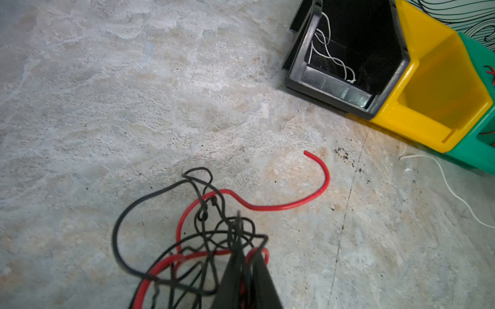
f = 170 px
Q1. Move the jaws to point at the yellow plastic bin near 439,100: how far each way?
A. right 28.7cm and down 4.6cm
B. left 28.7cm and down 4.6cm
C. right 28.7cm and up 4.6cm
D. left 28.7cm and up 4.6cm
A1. C.

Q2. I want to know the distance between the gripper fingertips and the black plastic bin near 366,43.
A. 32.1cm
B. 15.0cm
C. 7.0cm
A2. A.

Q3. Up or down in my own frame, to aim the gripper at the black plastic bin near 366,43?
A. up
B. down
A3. A.

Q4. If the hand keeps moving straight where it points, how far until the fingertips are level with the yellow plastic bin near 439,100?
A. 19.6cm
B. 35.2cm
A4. A.

